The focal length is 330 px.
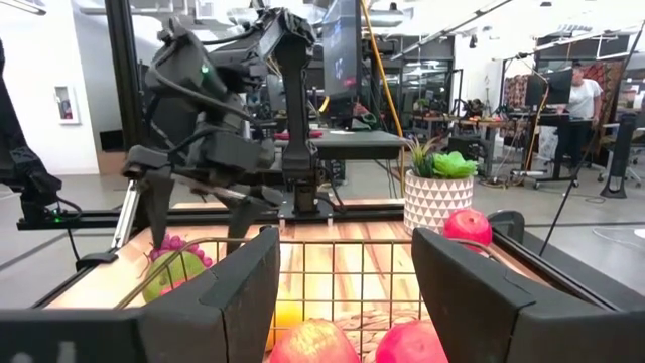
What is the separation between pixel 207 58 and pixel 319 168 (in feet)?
1.372

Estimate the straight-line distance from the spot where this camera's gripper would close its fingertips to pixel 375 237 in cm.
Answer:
55.6

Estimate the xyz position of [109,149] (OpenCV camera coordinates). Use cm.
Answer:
(-287.6, -45.8, 439.4)

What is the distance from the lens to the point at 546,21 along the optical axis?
4.660 metres

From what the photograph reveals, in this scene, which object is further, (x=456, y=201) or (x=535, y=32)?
(x=535, y=32)

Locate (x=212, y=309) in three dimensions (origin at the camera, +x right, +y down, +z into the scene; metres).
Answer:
(-0.019, 0.022, 0.057)

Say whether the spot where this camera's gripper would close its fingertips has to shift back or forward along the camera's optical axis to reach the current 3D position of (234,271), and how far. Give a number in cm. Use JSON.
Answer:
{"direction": "back", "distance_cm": 3.7}

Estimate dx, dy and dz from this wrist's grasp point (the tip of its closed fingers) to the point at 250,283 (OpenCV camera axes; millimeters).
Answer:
(-26, 3, -38)

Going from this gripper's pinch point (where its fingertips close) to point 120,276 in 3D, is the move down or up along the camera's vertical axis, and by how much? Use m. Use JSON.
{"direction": "down", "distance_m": 0.128}

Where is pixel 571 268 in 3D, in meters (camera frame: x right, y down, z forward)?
(1.562, 0.531, 2.025)

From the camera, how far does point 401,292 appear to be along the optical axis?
466mm

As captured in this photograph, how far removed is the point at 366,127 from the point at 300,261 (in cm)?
99.0

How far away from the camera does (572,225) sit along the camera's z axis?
9.234ft

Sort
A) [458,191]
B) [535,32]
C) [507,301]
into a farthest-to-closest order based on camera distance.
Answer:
1. [535,32]
2. [458,191]
3. [507,301]

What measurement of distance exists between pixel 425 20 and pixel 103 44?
4.540 m

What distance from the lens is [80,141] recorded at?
4.288 metres

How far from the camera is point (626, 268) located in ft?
6.866

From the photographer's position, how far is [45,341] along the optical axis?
3.4cm

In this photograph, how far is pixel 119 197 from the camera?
3583 mm

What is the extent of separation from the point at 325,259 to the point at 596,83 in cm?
471.0

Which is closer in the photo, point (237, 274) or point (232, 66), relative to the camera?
point (237, 274)

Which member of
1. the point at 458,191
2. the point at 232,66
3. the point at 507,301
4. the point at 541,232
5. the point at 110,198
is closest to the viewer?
the point at 507,301

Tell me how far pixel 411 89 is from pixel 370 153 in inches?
177.57

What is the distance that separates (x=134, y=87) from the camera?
0.663m

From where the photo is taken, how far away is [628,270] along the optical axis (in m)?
2.064

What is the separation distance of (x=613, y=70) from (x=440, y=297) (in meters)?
5.242

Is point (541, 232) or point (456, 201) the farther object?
point (541, 232)
